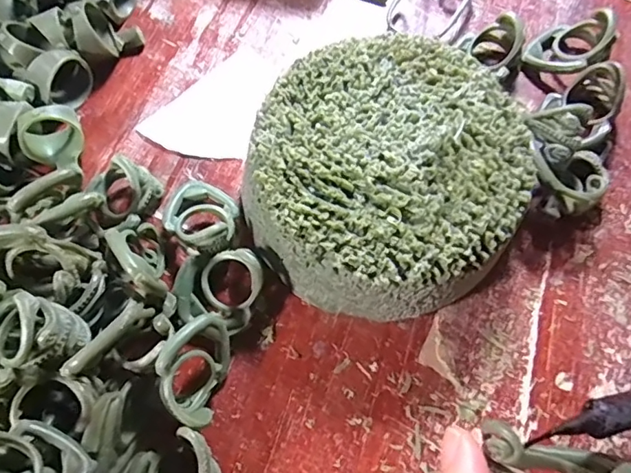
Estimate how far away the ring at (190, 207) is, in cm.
20.8
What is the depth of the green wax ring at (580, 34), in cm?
23.3
